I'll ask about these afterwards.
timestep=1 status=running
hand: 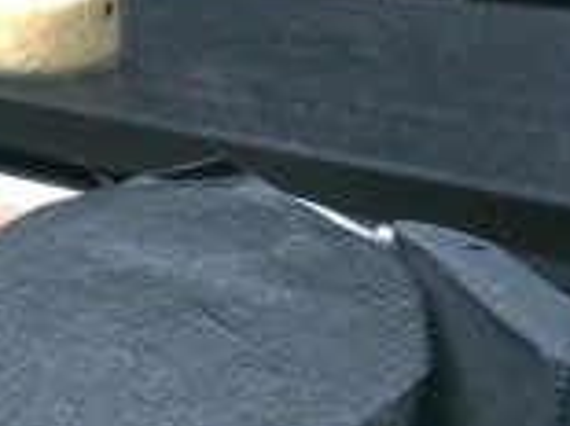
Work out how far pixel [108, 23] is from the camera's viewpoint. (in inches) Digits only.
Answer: 9.5
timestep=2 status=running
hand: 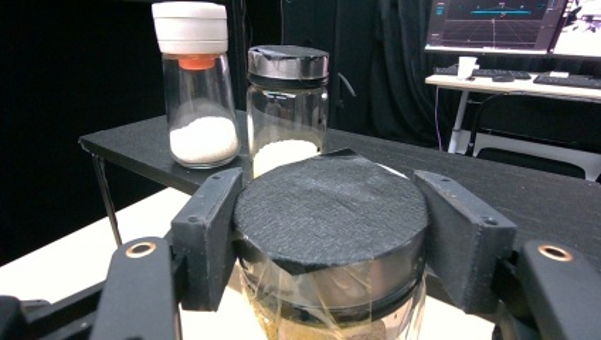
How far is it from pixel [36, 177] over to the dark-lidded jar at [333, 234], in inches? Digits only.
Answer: 53.1
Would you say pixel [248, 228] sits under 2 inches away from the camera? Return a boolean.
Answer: False
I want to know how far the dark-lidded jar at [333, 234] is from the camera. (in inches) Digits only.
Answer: 2.6
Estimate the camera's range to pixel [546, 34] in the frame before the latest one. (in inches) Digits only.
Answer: 12.8
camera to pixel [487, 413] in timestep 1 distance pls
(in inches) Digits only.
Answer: 3.1
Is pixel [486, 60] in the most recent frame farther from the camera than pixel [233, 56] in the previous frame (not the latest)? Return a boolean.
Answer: True
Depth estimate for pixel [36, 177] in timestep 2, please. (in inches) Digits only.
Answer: 41.5
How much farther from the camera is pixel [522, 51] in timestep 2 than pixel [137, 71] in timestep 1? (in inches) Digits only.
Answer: 51.9
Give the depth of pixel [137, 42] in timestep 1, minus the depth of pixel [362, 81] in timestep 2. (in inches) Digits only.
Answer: -71.5
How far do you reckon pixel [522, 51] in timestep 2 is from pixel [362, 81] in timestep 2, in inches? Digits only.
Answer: 35.1
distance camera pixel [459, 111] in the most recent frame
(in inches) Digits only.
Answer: 69.8
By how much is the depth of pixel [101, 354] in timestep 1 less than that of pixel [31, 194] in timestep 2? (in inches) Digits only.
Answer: 39.0
